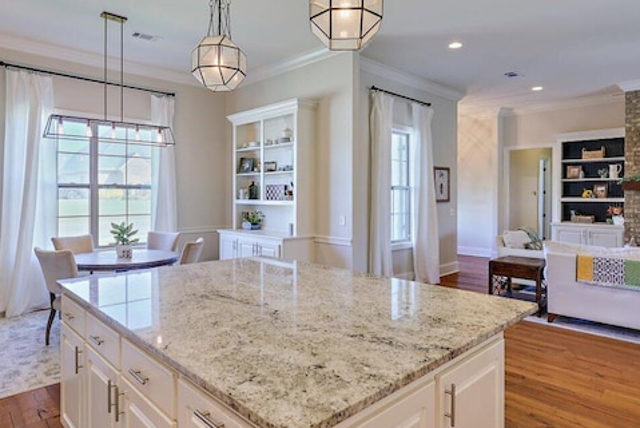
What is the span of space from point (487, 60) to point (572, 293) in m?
3.03

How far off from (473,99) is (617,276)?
463cm

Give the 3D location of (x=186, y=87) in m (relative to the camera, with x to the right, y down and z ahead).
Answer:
(-1.95, -1.85, 5.91)

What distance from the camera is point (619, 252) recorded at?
434 cm

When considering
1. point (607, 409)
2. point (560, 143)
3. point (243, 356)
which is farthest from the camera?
point (560, 143)

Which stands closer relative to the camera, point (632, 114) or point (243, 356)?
point (243, 356)

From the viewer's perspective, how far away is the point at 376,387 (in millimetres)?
1073

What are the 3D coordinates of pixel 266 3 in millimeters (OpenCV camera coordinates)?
(-494, -1931, 3726)

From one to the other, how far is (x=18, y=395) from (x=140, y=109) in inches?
148

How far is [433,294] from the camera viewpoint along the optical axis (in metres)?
2.00

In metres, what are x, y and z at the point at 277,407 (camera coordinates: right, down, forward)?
(-0.10, 0.44, 0.97)

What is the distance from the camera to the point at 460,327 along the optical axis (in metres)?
1.54

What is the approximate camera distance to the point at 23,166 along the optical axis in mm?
4489

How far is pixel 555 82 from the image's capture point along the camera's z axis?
668 centimetres

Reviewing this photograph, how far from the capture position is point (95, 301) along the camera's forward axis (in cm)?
183

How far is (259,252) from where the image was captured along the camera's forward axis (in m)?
5.10

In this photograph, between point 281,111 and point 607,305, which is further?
point 281,111

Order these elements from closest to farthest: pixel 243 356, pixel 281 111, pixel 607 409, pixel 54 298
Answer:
pixel 243 356 < pixel 607 409 < pixel 54 298 < pixel 281 111

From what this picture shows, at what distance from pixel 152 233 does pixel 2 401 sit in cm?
255

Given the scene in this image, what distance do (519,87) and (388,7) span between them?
13.3 feet

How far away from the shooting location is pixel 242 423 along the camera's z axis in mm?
1029

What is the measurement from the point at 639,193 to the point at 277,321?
7.37 meters

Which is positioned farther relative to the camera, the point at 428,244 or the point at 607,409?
the point at 428,244
